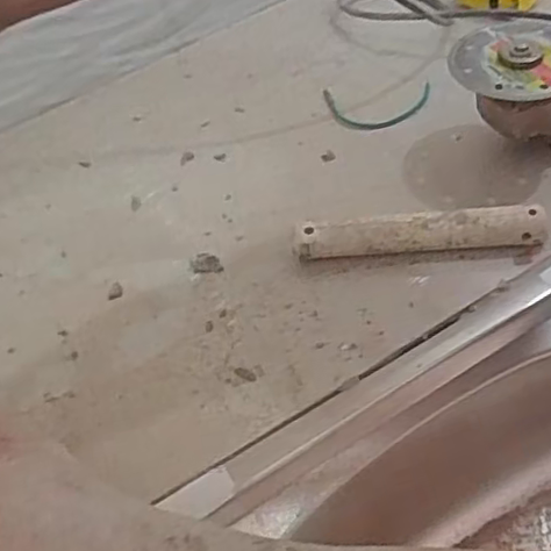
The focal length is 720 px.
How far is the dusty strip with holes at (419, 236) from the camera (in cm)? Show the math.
Edges: (293, 240), (546, 223)
Real size ≈ 16.5 cm
Size in the image = √((546 - 293)² + (240 - 223)²) = 254 px
Distance from the camera = focal length × real size / size in the image = 720 × 16.5 / 254 = 46.8 cm
